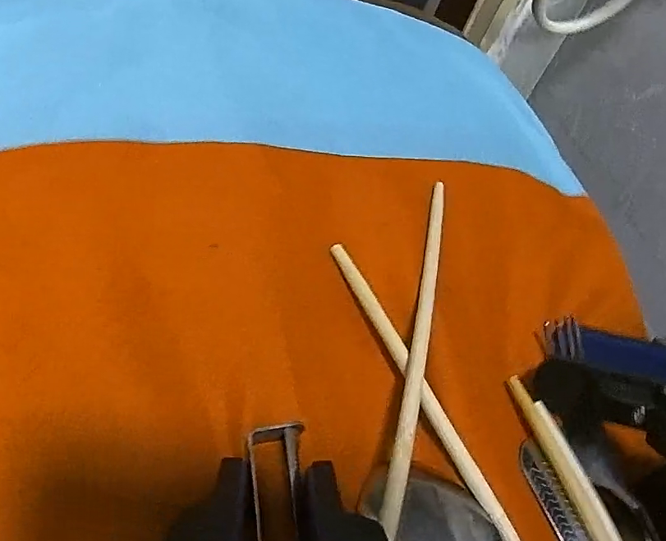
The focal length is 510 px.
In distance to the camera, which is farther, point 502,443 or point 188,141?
point 188,141

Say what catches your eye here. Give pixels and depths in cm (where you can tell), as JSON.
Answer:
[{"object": "white cord", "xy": [572, 26]}, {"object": "steel spoon", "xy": [448, 534], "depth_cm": 11.4}, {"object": "thin metal utensil", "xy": [295, 455], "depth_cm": 11.9}]

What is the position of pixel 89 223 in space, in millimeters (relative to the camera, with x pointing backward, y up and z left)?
(-136, 16, 71)

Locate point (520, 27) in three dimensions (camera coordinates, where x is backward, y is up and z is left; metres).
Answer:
(-0.700, 0.392, -0.302)

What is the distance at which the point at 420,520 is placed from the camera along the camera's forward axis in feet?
0.38

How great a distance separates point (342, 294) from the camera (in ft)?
0.50

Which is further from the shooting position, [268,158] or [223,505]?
[268,158]

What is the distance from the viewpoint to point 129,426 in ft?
0.35

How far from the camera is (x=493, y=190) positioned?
22.1 centimetres

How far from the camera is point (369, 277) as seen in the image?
0.16 m

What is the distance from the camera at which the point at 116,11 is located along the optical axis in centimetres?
20.5

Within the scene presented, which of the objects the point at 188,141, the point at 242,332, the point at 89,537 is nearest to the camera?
the point at 89,537

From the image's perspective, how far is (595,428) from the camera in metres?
0.16

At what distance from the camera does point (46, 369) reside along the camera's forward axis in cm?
10.7

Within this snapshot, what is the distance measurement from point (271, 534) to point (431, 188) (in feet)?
0.48

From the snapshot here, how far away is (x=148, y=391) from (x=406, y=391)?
6.9 cm

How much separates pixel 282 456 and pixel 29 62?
0.18m

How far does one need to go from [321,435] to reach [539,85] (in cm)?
85.1
